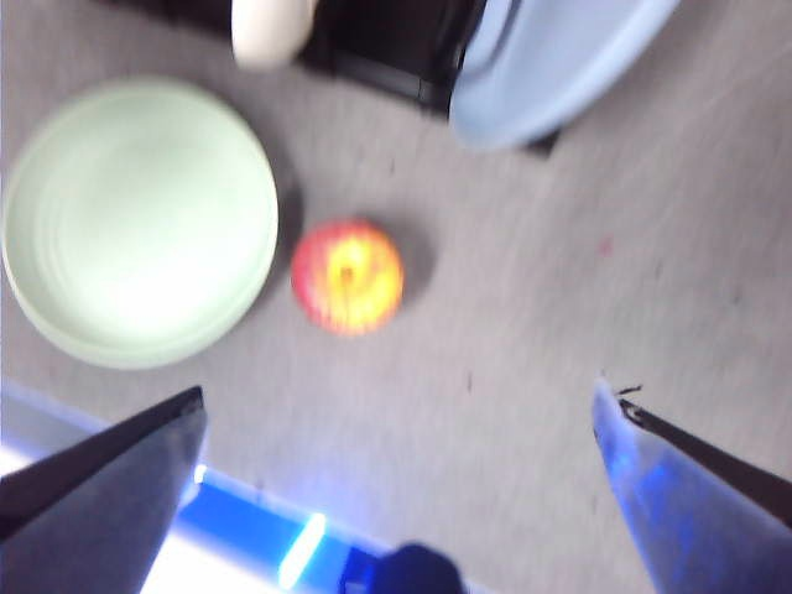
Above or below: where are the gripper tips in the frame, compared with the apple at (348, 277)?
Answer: Below.
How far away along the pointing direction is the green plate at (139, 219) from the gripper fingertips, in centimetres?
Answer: Around 28.6 centimetres.
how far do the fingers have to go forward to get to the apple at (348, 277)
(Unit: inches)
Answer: Around 8.0 inches.
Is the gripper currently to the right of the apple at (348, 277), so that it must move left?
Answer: Yes.
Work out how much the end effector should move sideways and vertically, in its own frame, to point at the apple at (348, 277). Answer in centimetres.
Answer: 3.4 centimetres to the left; 3.9 centimetres down.
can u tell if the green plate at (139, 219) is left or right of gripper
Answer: Left.
